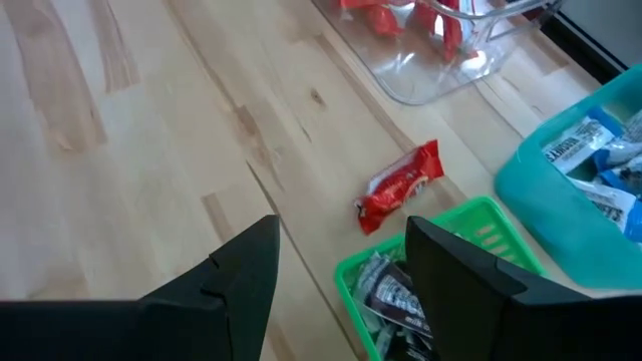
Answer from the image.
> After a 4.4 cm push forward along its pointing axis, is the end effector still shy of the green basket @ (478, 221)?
Yes
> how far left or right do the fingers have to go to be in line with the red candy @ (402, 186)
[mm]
About 51 mm to the right, I think.
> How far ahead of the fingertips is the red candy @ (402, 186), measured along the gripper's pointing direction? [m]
Approx. 0.131 m.
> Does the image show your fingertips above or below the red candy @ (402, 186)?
The fingertips appear below the red candy @ (402, 186) in the image.
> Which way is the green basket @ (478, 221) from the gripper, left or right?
It's right for the green basket @ (478, 221).
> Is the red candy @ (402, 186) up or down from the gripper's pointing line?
In the gripper's own frame, the vertical direction toward the red candy @ (402, 186) is down.
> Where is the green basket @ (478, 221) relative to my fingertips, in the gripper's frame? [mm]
You'd move 92 mm to the right, 45 mm down and 93 mm forward.
